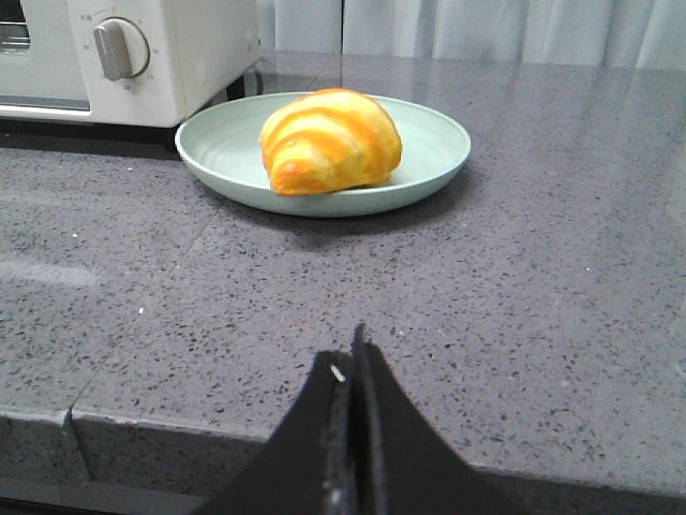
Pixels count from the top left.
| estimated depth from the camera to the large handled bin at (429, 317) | not in the image |
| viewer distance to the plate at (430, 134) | 39.9 centimetres |
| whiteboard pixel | no whiteboard in view |
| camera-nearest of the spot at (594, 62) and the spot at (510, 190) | the spot at (510, 190) |
